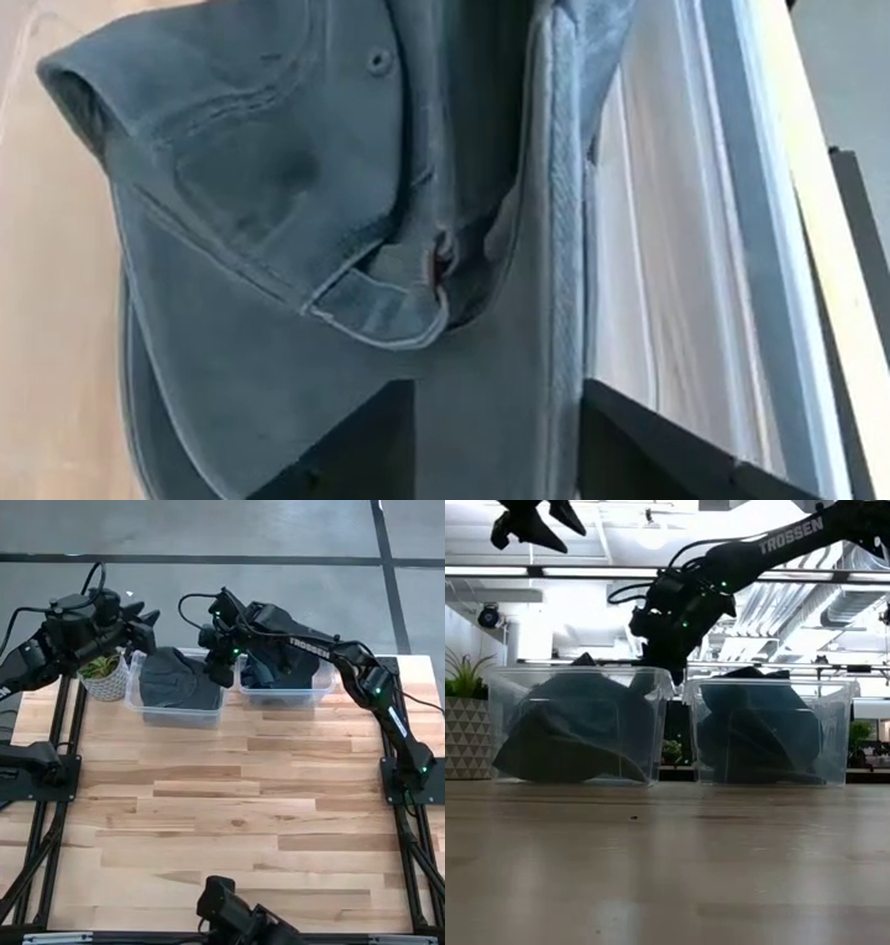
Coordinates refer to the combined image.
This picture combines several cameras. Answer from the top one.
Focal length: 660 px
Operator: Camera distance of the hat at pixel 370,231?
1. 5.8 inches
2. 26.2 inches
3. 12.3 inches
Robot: 1
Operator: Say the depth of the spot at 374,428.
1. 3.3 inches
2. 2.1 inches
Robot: 1
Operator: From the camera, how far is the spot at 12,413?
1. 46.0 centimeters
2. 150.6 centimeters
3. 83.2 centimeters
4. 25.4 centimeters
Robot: 4
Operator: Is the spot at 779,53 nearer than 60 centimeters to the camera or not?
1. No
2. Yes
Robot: 2
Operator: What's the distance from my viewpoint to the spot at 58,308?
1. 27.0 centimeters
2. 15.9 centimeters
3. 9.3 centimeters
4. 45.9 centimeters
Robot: 1
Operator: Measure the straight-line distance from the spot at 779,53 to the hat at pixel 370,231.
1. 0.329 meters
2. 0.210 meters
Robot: 2
